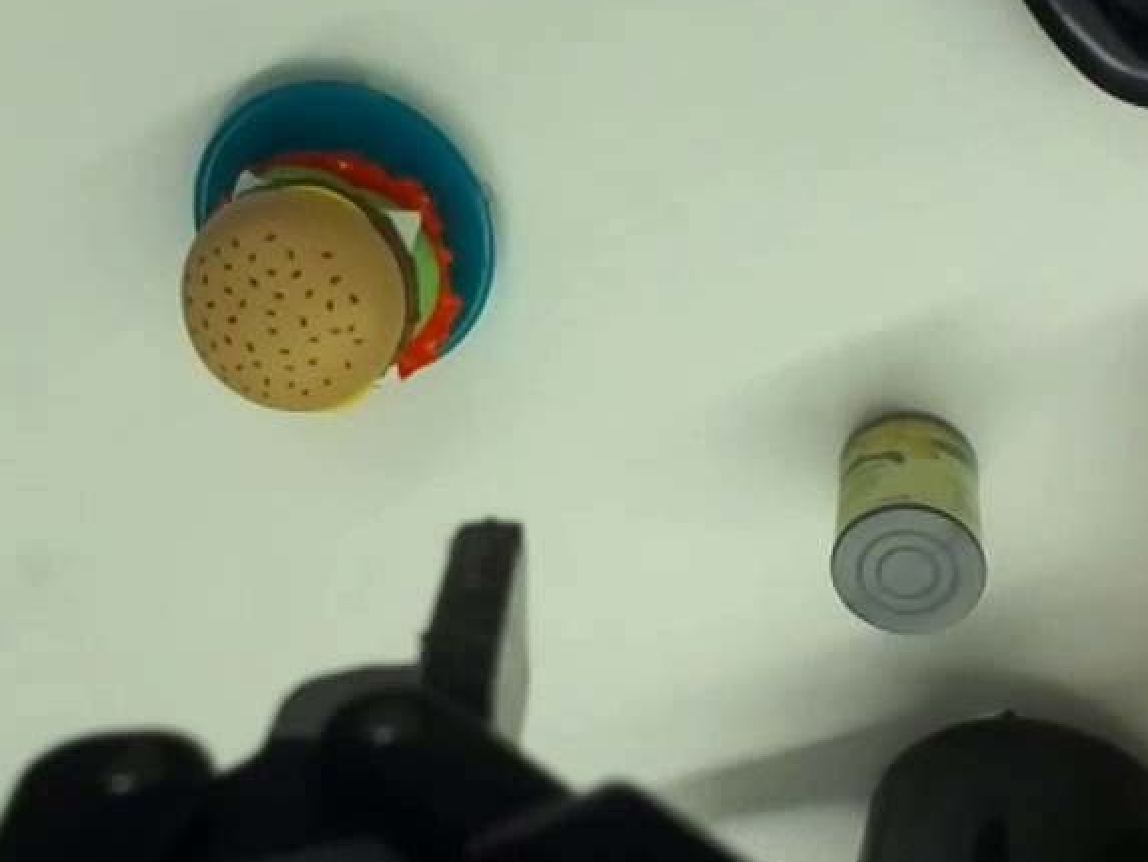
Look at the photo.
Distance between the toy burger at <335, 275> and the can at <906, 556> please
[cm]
17.9cm.
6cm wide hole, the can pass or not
Yes.
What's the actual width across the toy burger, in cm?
9.0cm.
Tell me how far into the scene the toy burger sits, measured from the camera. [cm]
41.2cm.
